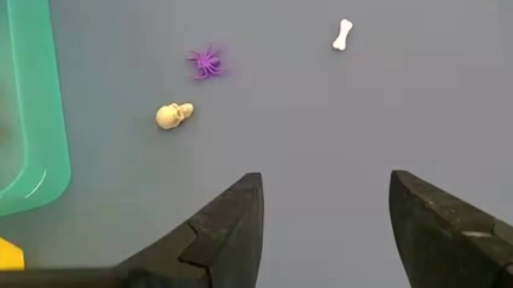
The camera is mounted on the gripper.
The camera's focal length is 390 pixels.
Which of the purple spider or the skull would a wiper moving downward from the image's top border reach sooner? The purple spider
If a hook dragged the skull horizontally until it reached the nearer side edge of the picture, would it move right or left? Left
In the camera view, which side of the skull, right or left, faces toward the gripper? Right
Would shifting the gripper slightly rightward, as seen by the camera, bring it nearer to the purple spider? No
